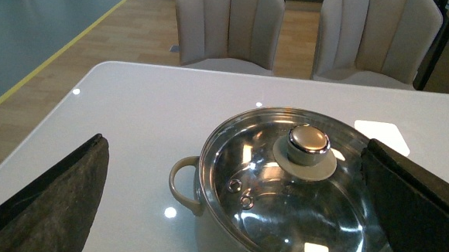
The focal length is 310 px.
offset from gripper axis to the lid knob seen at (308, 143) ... 99 mm to the right and 147 mm down
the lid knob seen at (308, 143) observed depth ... 321 mm
